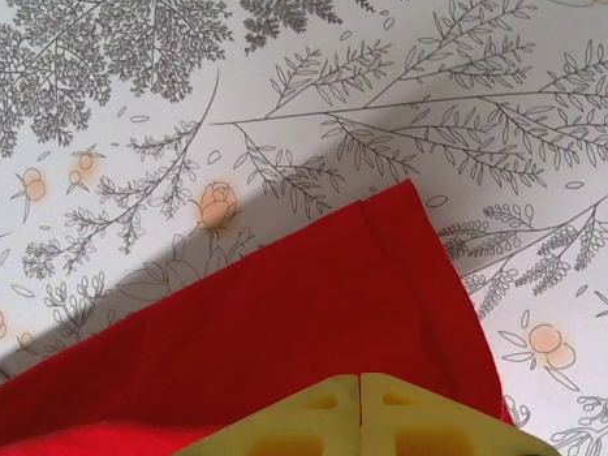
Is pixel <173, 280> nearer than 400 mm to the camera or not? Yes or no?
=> yes
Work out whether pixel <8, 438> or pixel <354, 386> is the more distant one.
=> pixel <8, 438>
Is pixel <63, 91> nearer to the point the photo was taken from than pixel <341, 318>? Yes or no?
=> no
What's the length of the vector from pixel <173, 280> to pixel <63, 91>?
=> approx. 99 mm
